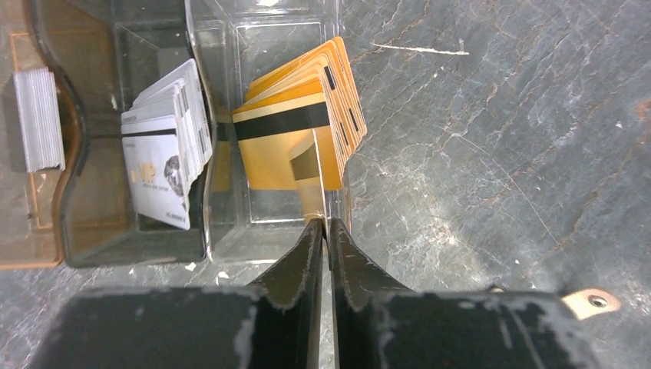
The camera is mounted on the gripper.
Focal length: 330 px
**What's the camera's distance to the point at [636, 88], in inches? Answer in JSON.**
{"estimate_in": 9.3}

**If I drew a straight line from the point at [636, 88] to the point at [122, 21], how long would it be, in inches? Answer in JSON.**
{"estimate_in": 14.5}

**i need the depth for the point at [353, 125]
(Unit: inches) Answer in JSON.**
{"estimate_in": 7.7}

**Which lies at a shorter distance from the camera: the point at [560, 61] or the point at [62, 128]? Answer in JSON.**
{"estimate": "point at [62, 128]"}

**How much distance lies between the point at [560, 61] and the point at [62, 128], point to point, in inches? Answer in JSON.**
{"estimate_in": 12.8}

**Check whether the distance from the camera to the point at [122, 21] exceeds 21 in. Answer in JSON.**
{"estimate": false}

